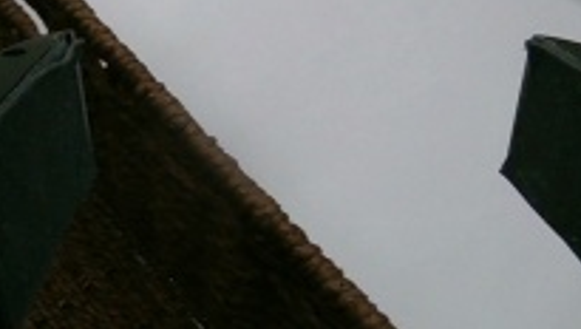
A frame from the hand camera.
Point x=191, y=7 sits 33.0 centimetres from the camera.
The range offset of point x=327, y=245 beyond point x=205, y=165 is 12.1 centimetres.
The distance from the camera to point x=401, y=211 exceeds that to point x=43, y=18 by 10.4 centimetres.
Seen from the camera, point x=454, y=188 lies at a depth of 29.9 centimetres.
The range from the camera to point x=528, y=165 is 11.5 centimetres.
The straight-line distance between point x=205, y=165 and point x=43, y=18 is 7.8 centimetres.
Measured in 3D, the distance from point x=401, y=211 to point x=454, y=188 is 3.2 centimetres.
